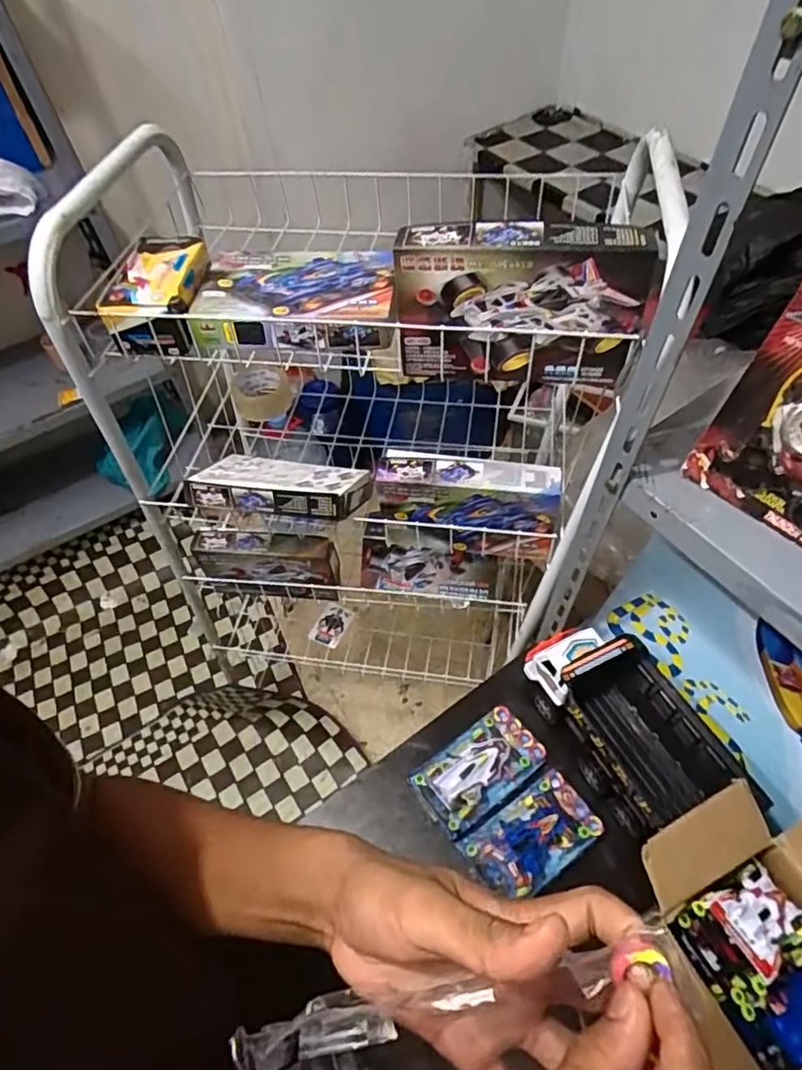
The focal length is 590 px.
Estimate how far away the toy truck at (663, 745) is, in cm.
78.3
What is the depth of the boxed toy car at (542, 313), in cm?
57.7
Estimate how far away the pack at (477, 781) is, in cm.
80.9
